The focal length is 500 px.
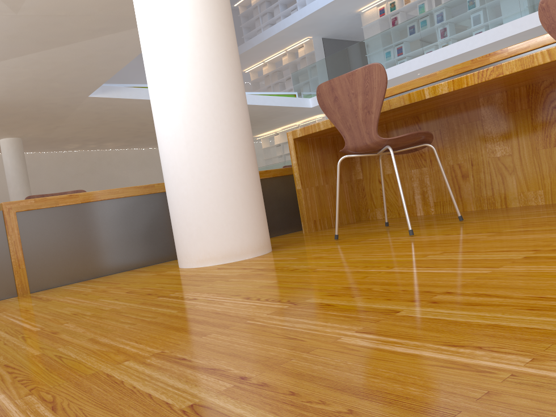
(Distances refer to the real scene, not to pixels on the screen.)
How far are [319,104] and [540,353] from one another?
177 centimetres

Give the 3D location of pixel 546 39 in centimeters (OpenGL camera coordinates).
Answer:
(120, 75, -224)

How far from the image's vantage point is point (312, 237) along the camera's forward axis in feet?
8.56

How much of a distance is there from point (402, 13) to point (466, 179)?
947 centimetres

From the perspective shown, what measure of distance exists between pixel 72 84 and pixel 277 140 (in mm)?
7414

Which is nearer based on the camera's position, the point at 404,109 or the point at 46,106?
the point at 404,109

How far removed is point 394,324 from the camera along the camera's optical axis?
83 centimetres

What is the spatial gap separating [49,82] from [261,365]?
8.15m

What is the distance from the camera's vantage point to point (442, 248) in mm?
1538

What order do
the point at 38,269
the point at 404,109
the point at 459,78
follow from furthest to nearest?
1. the point at 404,109
2. the point at 38,269
3. the point at 459,78

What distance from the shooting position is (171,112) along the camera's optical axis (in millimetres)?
2103

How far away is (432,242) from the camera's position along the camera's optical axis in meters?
1.70

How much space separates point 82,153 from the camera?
13176 millimetres

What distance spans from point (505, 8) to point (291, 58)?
266 inches

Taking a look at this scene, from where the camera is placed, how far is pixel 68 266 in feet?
7.61

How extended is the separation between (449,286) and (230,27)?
1612mm

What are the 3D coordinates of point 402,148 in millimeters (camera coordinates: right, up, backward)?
(568, 274, -2294)

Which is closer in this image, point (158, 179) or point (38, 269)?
point (38, 269)

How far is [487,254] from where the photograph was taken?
1.31 metres

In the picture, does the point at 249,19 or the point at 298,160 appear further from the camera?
the point at 249,19

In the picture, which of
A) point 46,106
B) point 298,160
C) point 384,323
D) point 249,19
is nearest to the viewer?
point 384,323

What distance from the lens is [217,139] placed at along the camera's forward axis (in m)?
2.09

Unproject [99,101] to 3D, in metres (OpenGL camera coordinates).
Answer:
(-3.29, 1.97, -9.26)
